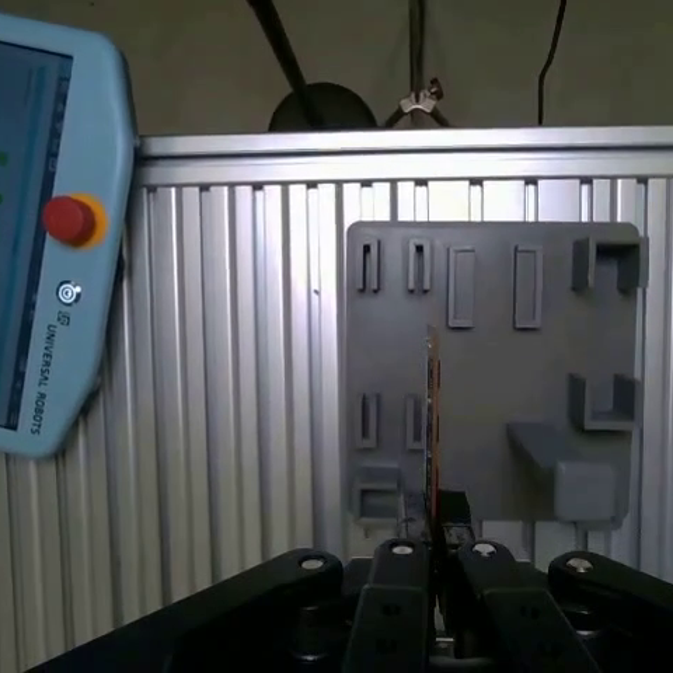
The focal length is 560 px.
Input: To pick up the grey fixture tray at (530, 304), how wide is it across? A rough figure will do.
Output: approximately 205mm
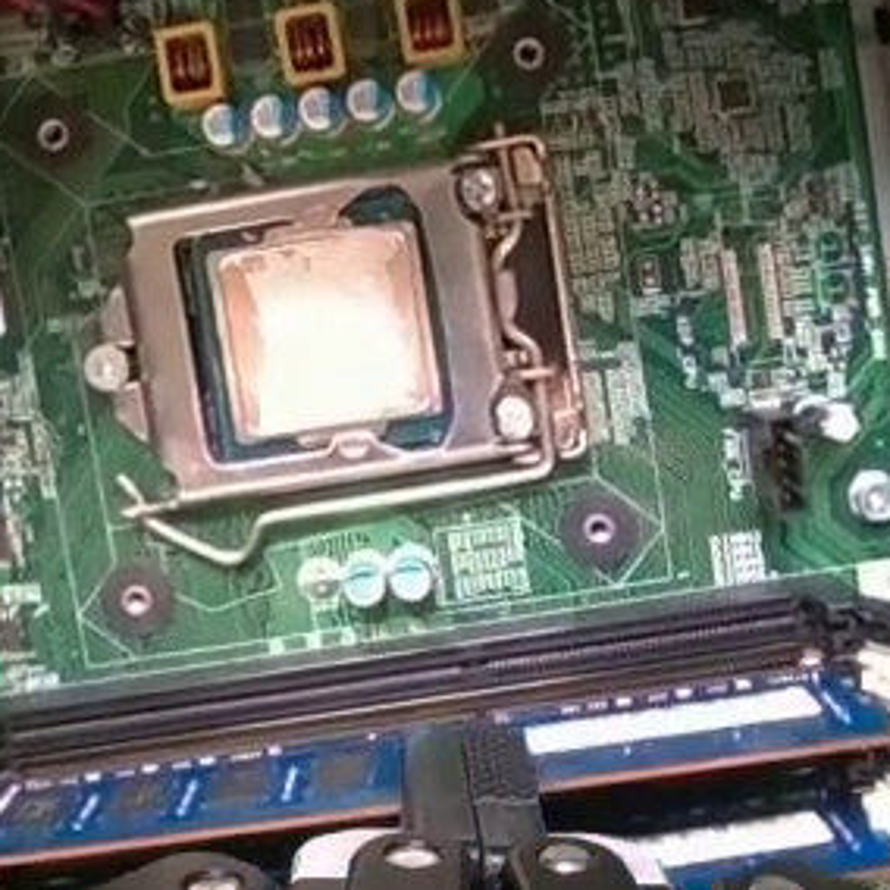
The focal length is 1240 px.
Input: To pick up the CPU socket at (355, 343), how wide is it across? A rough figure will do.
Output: approximately 51mm
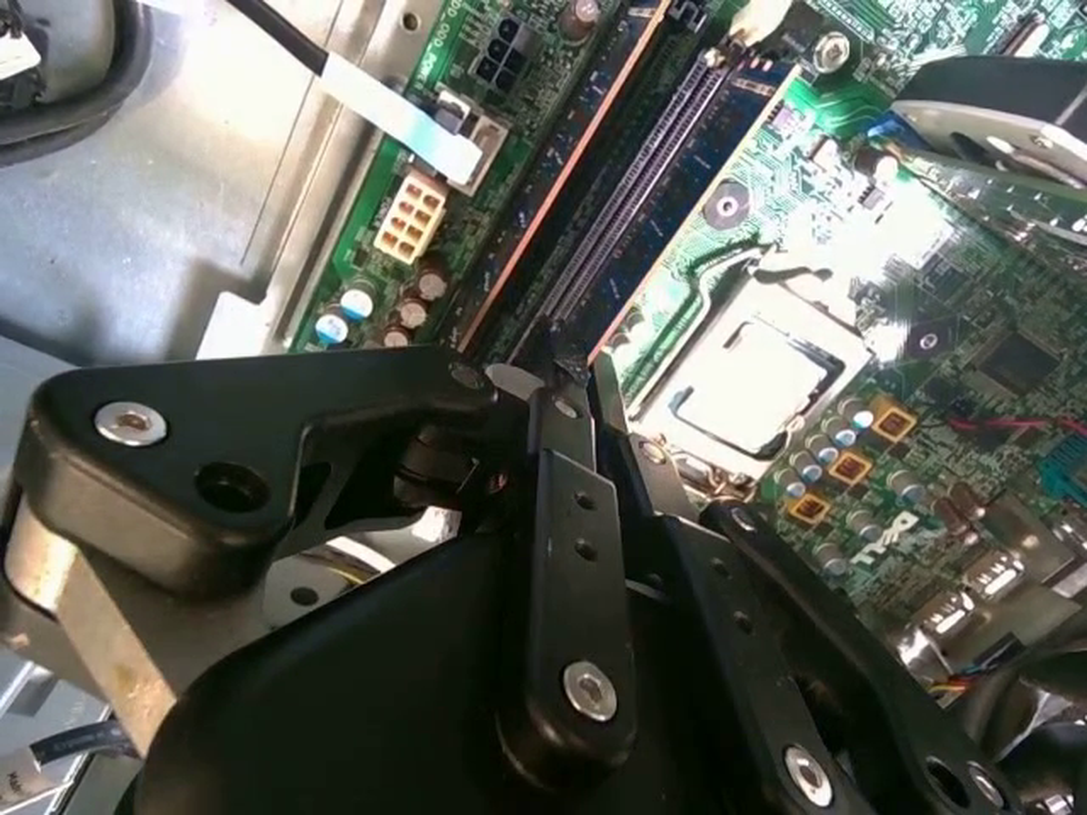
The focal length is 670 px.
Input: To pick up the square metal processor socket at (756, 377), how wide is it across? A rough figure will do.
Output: approximately 55mm
